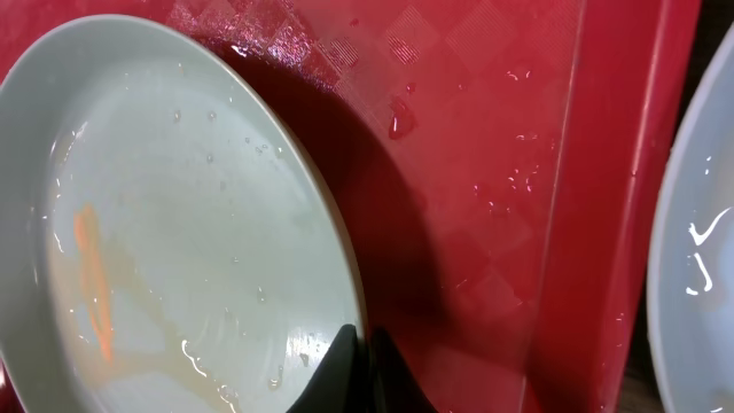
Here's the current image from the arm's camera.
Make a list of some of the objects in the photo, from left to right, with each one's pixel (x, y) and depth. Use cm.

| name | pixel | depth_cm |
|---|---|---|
| orange carrot piece | [93, 277] | 15.3 |
| red plastic tray | [493, 169] | 9.0 |

